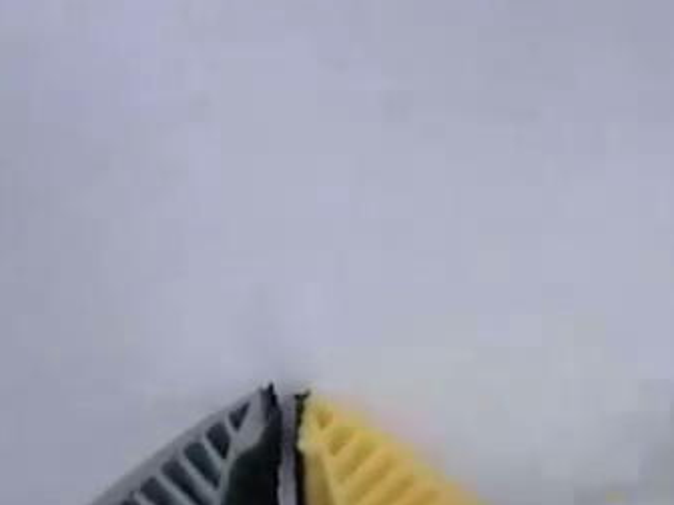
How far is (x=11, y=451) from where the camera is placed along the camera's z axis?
0.541 feet

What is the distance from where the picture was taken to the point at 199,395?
151mm

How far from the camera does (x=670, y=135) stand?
12.3 cm

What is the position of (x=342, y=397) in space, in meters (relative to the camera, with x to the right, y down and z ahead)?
(0.001, 0.023, 0.144)

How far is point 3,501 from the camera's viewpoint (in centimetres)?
16.8

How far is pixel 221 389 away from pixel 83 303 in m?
0.028

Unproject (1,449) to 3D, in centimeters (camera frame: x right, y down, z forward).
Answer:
(-6.1, 3.6, 16.5)

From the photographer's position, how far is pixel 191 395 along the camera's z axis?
5.98 inches

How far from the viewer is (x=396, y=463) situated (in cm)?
11.6

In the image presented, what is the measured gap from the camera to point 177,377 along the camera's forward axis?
15.2 centimetres

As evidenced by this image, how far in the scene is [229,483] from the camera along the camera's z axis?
110 mm

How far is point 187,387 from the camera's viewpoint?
15.2 cm

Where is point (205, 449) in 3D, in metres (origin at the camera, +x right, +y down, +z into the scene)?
(-0.017, 0.026, 0.117)
